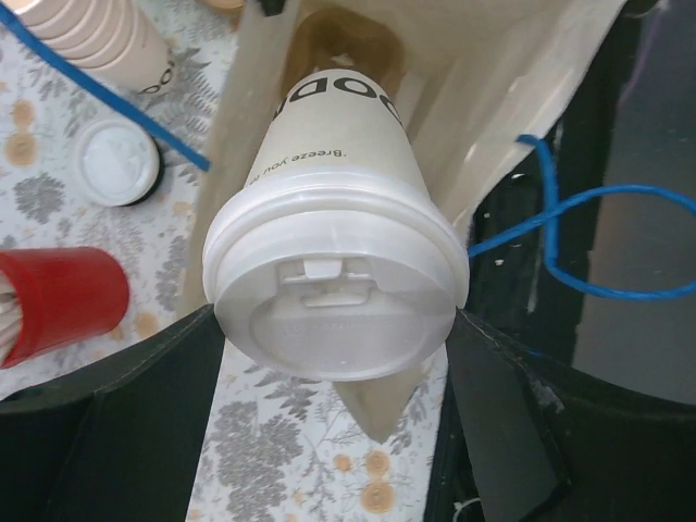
### Who's farther from the camera here, the point at (x=547, y=399) or the point at (x=84, y=36)?
The point at (x=84, y=36), it's more distant.

### Could you estimate how far the point at (x=172, y=177) is from the camera, in centimetres?
About 48.0 centimetres from the camera.

### Which has the lower depth value, the point at (x=159, y=219) or the point at (x=311, y=35)?
Looks like the point at (x=311, y=35).

### Tell me how far into the scene the point at (x=691, y=158) sits, measured from the camera. (in centimetres)
That's 44.0 centimetres.

### Less than 20 centimetres from the camera: is that where the point at (x=17, y=311) is? True or false?
False.

